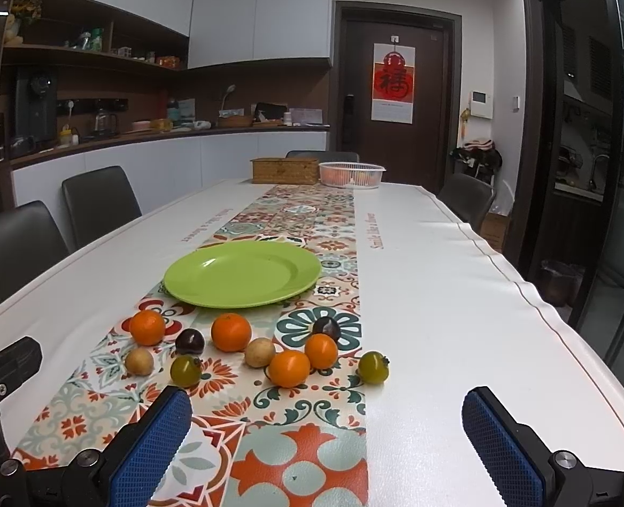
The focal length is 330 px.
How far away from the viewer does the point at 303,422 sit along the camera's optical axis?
0.227 meters

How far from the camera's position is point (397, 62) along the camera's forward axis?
7.492 feet

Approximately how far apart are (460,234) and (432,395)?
0.546 metres

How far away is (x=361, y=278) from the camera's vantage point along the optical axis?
473 millimetres

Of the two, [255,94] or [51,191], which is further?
[255,94]

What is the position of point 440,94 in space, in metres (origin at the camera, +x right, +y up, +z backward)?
(1.014, 1.324, -2.323)

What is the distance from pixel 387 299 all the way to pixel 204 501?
32.3 cm

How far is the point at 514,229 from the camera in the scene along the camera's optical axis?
186.8cm

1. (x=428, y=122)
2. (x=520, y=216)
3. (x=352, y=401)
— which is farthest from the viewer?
(x=428, y=122)

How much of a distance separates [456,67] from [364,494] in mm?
2710

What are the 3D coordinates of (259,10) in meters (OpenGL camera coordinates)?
(-0.382, 1.697, -1.816)

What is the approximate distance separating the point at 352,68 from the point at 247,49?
863 millimetres

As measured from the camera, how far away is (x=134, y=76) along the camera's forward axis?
181.2 centimetres

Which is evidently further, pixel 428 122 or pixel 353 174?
pixel 428 122

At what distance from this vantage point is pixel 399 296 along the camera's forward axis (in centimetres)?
42.2

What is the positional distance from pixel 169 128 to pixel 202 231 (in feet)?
6.513

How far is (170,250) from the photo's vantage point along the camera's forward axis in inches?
23.02

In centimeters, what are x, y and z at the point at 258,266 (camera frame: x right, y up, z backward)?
(-8.0, -1.9, -49.3)

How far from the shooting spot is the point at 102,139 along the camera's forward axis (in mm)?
1531

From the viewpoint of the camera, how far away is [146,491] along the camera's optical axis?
0.210 ft

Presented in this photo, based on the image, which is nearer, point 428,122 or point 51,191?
point 51,191

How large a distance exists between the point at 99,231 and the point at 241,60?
154.4cm

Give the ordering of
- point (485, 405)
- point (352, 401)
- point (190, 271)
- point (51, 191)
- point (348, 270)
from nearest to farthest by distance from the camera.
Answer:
point (485, 405), point (352, 401), point (190, 271), point (348, 270), point (51, 191)
